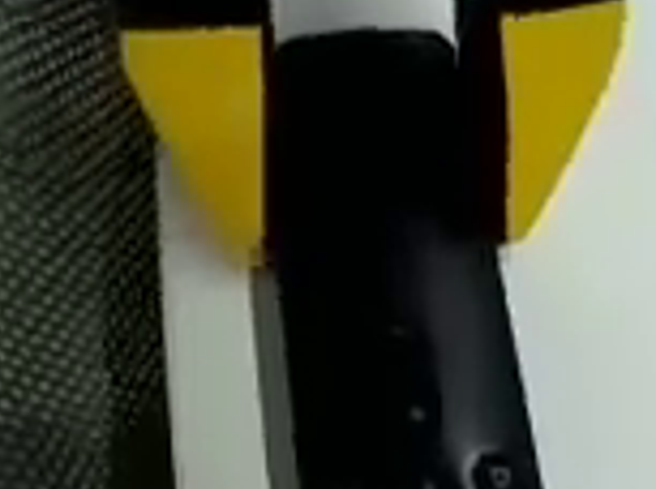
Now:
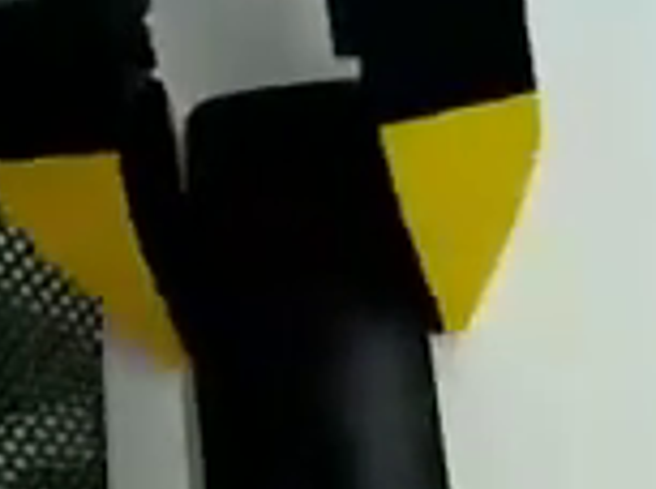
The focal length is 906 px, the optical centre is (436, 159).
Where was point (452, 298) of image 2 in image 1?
[520, 209]
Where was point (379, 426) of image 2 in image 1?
[461, 313]
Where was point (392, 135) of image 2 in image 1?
[510, 25]
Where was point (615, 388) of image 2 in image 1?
[647, 293]
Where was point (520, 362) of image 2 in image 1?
[564, 272]
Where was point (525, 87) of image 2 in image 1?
out of view
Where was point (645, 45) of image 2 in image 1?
[641, 21]
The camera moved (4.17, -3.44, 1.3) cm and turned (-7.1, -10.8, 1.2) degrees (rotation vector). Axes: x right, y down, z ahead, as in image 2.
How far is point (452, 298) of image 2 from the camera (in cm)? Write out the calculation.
Match in image 1: (520, 209)
Lens distortion: small
Without the rotation = (520, 209) rotated by (7.1, 10.8, -1.2) degrees = (698, 92)
Disparity in x = 698 − 452 = 246 px
Pixels from centre = 698 − 436 = 262 px
Depth = (focal length × move right − pixels from centre × move ahead) ÷ disparity = (906 × 4.17 − 262 × 1.3) ÷ 246 = (3778.02 − 340.6) ÷ 246 = 3437.42 ÷ 246 = 14.0 cm
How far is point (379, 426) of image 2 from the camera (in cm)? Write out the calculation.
Match in image 1: (461, 313)
Lens distortion: too large to triangulate
Estimated depth ≈ 13.6 cm
